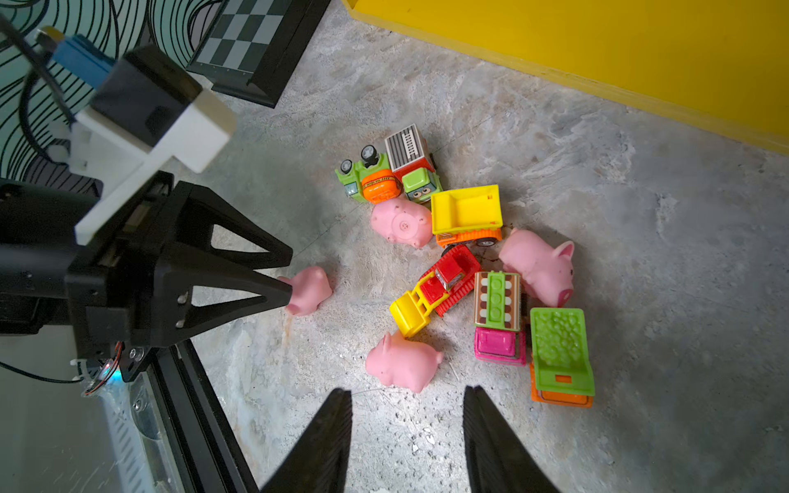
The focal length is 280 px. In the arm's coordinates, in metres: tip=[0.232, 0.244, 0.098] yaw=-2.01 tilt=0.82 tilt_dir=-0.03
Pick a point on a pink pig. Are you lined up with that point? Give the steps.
Pink pig: pixel (404, 362)
Where the gripper would land if lowered vertically: (460, 367)
Offset right in the picture ≈ -0.027 m
Offset up in the picture ≈ 0.004 m
Picture right, in the arm's axes = (cos(yaw), sin(yaw)) = (cos(-2.01), sin(-2.01)) = (-0.425, -0.905)
Picture up, in the arm's axes = (-sin(yaw), cos(yaw)) = (0.905, -0.425)
Move = offset right × picture right + offset up × picture up = -0.027 × (-0.425, -0.905) + 0.004 × (0.905, -0.425) = (0.015, 0.023) m
New position = tip + move = (0.232, 0.244) + (0.015, 0.023) = (0.247, 0.267) m
Distance to move = √(0.015² + 0.023²) = 0.027 m
Lined up (within 0.02 m)? 0.027 ≥ 0.02, so no
